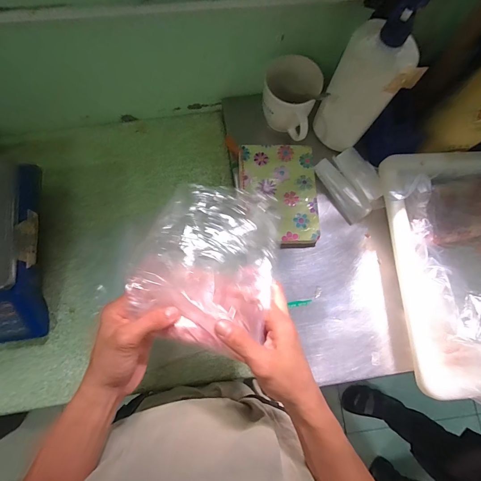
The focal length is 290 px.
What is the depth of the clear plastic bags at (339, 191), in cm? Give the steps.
Edges: (320, 161), (363, 218)
True size: about 14.5 cm
Apparent size = sqrt((363 - 320)^2 + (218 - 161)^2) = 71 px
Distance from the camera = focal length * true size / apparent size = 290 * 14.5 / 71 = 59.2 cm
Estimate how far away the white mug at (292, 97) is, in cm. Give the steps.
Edges: (294, 54), (295, 141)
True size: about 16.7 cm
Apparent size = sqrt((295 - 294)^2 + (141 - 54)^2) = 87 px
Distance from the camera = focal length * true size / apparent size = 290 * 16.7 / 87 = 55.7 cm
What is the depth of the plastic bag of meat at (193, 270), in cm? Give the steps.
Edges: (225, 186), (225, 356)
True size: about 22.3 cm
Apparent size = 356 - 186 = 170 px
Distance from the camera = focal length * true size / apparent size = 290 * 22.3 / 170 = 38.0 cm
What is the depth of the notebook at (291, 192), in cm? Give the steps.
Edges: (283, 144), (283, 247)
True size: about 20.4 cm
Apparent size = 247 - 144 = 103 px
Distance from the camera = focal length * true size / apparent size = 290 * 20.4 / 103 = 57.4 cm
